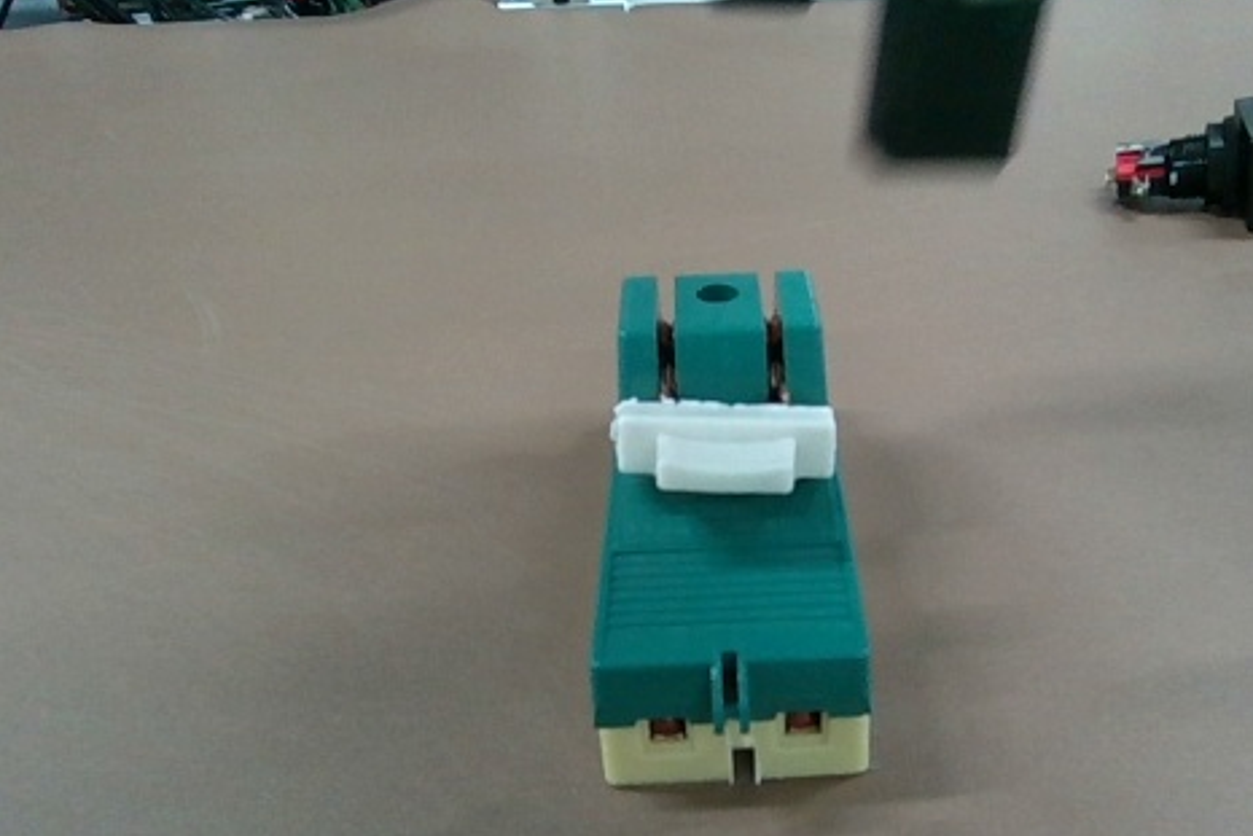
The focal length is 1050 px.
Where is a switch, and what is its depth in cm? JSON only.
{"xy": [730, 590], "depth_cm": 16.8}
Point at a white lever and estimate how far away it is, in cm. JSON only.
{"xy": [730, 442], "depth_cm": 17.7}
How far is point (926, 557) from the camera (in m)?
0.22
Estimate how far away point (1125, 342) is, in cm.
29.8
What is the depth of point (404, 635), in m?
0.20
